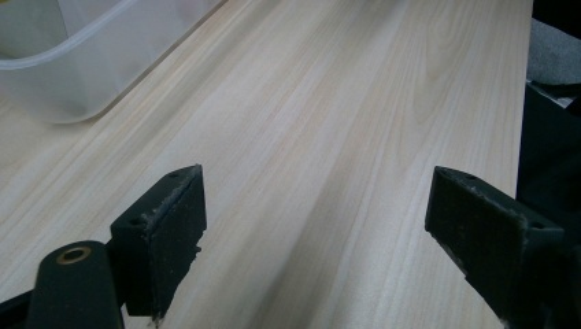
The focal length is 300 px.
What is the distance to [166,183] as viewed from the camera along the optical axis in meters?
0.082

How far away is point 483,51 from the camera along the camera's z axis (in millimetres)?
231

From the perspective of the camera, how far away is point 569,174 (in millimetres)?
254

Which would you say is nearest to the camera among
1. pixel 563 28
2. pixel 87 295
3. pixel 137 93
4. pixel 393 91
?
pixel 87 295

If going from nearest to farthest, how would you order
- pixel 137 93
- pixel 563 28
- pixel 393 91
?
pixel 137 93, pixel 393 91, pixel 563 28

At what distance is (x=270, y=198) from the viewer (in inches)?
5.90

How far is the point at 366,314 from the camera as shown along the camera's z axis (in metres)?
0.131

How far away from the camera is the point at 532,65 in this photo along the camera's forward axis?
4.130 feet

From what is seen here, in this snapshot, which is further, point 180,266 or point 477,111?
point 477,111

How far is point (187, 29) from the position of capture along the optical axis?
0.182m

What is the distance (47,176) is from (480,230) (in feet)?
0.571

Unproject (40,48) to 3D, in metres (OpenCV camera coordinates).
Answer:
(-0.142, -0.066, 0.168)

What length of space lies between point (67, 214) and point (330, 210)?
122mm

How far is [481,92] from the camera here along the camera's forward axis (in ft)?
0.686

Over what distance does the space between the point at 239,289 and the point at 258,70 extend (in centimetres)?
12.8

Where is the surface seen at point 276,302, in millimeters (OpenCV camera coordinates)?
(-6, 60, 128)

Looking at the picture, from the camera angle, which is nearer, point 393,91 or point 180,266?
point 180,266

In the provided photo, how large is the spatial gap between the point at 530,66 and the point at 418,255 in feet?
5.041

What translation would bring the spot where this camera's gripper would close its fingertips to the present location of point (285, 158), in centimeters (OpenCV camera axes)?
(-1.3, -1.0, 4.9)

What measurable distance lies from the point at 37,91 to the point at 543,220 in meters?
0.169

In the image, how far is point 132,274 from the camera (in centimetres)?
6.4

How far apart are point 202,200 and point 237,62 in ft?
0.404

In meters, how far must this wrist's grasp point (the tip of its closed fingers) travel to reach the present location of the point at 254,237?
0.048

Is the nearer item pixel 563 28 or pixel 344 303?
pixel 344 303

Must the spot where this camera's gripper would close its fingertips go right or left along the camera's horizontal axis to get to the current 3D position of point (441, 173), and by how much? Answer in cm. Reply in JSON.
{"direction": "right", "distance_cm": 3.5}

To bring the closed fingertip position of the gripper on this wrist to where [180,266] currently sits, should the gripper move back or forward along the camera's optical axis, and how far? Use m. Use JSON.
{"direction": "back", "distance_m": 0.036}

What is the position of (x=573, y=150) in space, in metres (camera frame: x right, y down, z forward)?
(0.263, -0.013, 0.272)
